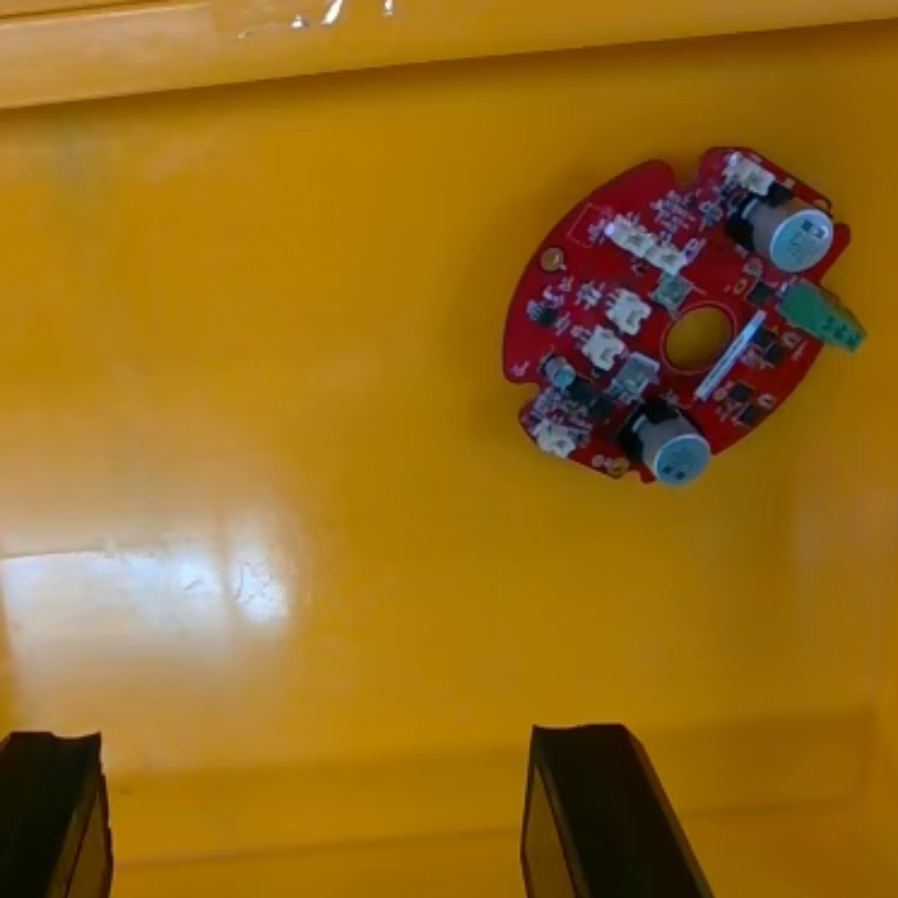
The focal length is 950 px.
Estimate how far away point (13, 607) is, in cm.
28.8
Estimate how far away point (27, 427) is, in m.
0.26
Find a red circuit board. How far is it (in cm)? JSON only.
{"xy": [569, 294], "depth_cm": 23.4}
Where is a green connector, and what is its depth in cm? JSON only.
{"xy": [802, 304], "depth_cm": 23.9}
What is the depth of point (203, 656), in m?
0.29
